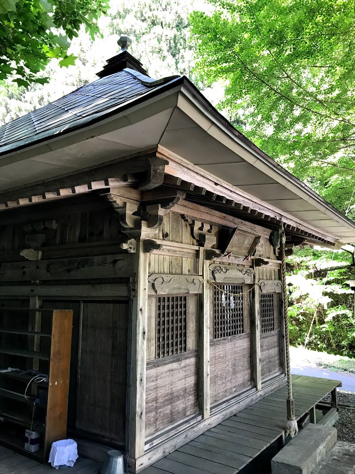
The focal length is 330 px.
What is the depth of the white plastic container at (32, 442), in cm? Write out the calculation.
Opposite edges: (31, 430), (31, 452)
True size ~ 27.0 cm
Apparent size = 452 - 430 = 22 px
Distance = focal length * true size / apparent size = 330 * 27.0 / 22 = 405.0 cm
